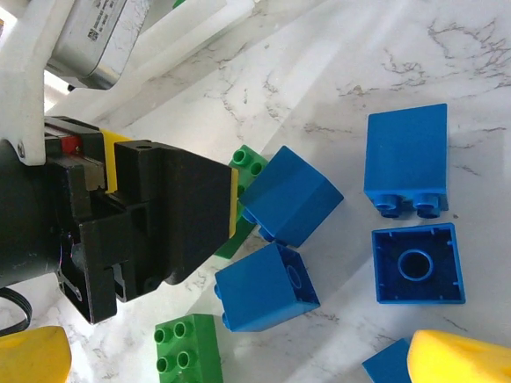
Q: If you stood in front of the camera looking at it, would the blue plastic brick at <406, 140> be on your right?
A: no
Q: Rotate the picture 270 degrees clockwise. Does the blue plastic brick at <406, 140> end up below or above the green brick at <191, 382>?
A: above
Q: If the photo is rotated 90 degrees clockwise, which ends up farther left: the blue plastic brick at <406, 140> or the green brick at <191, 382>?
A: the green brick
Q: A scanner reads this picture one horizontal line at a time, beginning with the top line. Which of the green brick at <191, 382> or the blue plastic brick at <406, 140> does it reach first?
A: the blue plastic brick
